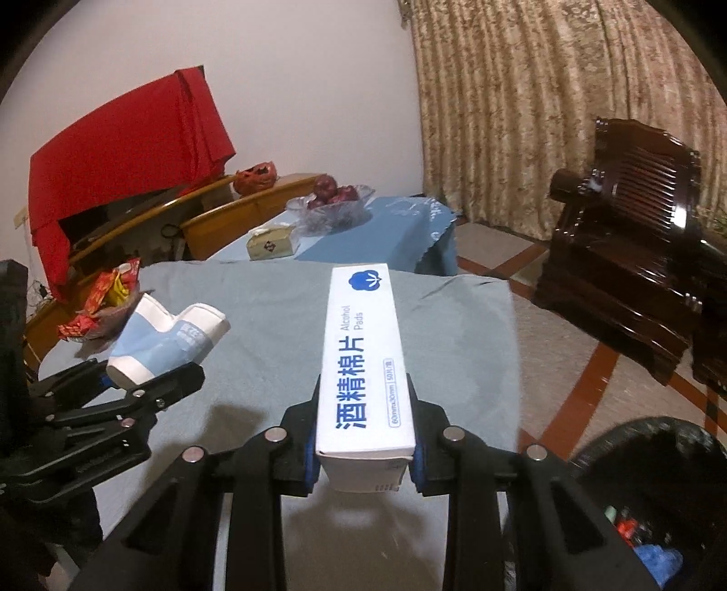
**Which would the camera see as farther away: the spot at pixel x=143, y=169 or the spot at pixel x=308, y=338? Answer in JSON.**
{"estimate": "spot at pixel x=143, y=169"}

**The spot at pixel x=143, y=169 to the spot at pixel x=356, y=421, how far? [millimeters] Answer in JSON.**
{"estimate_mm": 1534}

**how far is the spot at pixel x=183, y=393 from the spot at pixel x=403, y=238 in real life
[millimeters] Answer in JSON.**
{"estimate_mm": 620}

